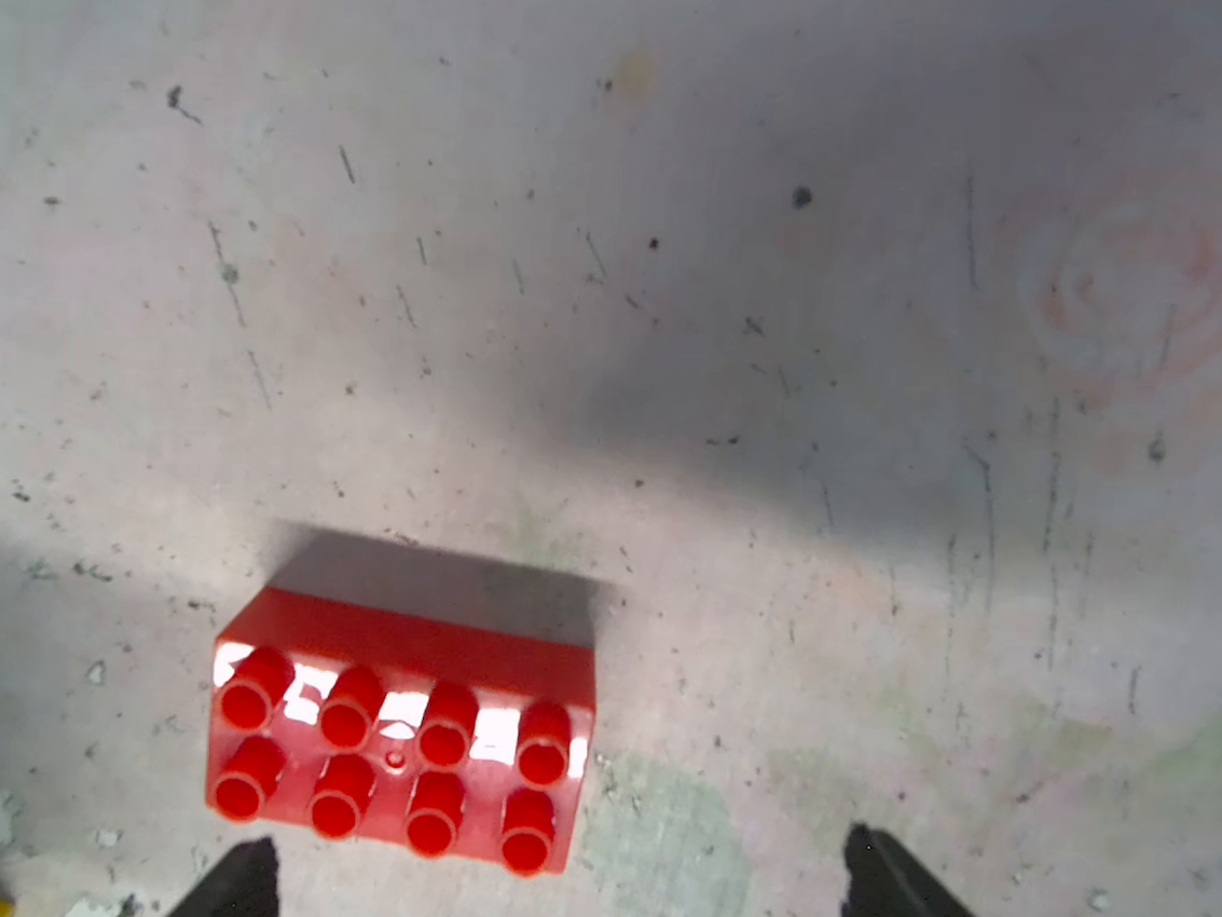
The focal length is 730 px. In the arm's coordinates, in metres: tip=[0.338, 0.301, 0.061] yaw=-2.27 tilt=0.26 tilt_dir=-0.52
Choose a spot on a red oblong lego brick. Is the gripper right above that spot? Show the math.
Red oblong lego brick: pixel (400, 746)
Where the gripper would land: (554, 753)
Gap right in the image ≈ -0.026 m
Gap up in the image ≈ -0.001 m
Image right, in the arm's axes = (cos(yaw), sin(yaw)) = (cos(-2.27), sin(-2.27)) = (-0.644, -0.765)
Image up, in the arm's axes = (-sin(yaw), cos(yaw)) = (0.765, -0.644)
Move = gap right × image right + gap up × image up = -0.026 × (-0.644, -0.765) + (-0.001) × (0.765, -0.644) = (0.016, 0.021) m
Goal = tip + move = (0.338, 0.301) + (0.016, 0.021) = (0.354, 0.322) m
Distance to move = √(0.016² + 0.021²) = 0.026 m
Lined up (within 0.02 m)? 0.026 ≥ 0.02, so no
